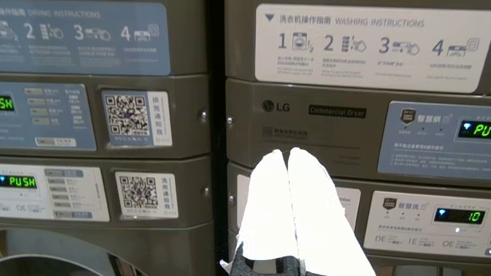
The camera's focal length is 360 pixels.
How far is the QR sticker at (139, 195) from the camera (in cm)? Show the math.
Physical span ≈ 9.8 cm
Endpoints: (119, 196), (176, 194)
Span in the image = sqrt((176 - 119)^2 + (196 - 194)^2) = 57 px
Depth = focal length * physical span / span in the image = 360 * 9.8 / 57 = 61.9 cm
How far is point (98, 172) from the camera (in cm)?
58.6
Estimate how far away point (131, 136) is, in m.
0.559
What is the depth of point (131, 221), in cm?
63.1
